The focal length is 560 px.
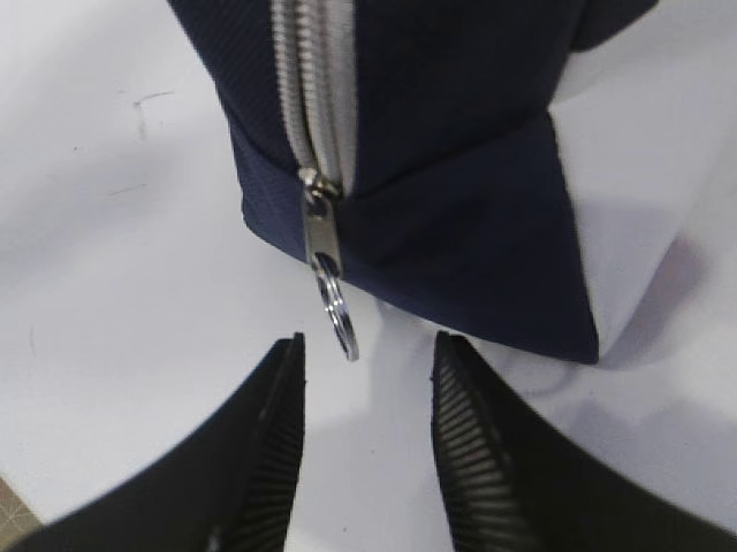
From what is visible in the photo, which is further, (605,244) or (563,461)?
(605,244)

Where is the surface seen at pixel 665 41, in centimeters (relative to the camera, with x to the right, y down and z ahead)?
(6.6, -4.8, 12.9)

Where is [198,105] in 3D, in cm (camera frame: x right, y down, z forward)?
(-8.6, -7.5, 28.3)

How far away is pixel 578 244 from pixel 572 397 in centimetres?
6.0

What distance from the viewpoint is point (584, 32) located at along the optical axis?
0.11 meters

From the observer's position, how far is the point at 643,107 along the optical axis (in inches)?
5.48

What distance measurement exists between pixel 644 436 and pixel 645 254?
56 millimetres

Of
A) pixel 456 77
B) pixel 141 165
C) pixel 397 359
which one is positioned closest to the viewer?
pixel 456 77

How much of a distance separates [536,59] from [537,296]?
7.1 cm

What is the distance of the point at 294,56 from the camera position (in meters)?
0.10

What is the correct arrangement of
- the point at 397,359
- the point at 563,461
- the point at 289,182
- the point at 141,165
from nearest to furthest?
1. the point at 563,461
2. the point at 289,182
3. the point at 397,359
4. the point at 141,165

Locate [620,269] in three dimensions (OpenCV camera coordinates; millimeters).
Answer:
(71, 4, 162)

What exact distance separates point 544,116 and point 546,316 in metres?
0.06

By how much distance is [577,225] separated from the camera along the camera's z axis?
0.482ft

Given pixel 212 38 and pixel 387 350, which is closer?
pixel 212 38

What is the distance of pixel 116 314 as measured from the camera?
217mm

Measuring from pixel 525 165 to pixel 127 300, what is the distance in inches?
6.41

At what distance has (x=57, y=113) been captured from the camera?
28.9cm

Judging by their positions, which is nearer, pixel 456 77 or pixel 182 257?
pixel 456 77

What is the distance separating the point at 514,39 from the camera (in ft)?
0.32

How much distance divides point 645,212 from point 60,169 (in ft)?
0.81

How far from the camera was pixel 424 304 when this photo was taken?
0.17 metres

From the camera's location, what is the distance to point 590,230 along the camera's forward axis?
0.492 ft
